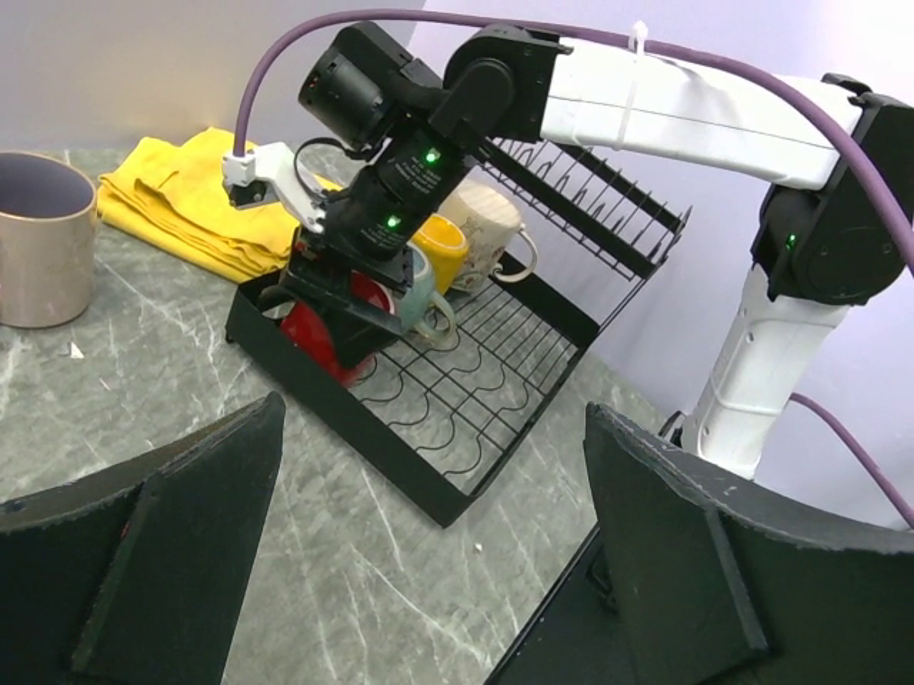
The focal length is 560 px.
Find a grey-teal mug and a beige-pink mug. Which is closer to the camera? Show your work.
Grey-teal mug: pixel (424, 290), depth ≈ 57.7 cm
Beige-pink mug: pixel (36, 236), depth ≈ 39.8 cm
Compare the depths: 39.8 < 57.7
Closer: beige-pink mug
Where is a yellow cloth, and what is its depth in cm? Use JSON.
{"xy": [179, 200], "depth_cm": 60.2}
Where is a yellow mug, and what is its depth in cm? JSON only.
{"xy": [446, 243], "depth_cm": 65.3}
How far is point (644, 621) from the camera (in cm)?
10.2
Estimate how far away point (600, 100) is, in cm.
33.7
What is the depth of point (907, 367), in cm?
66.6
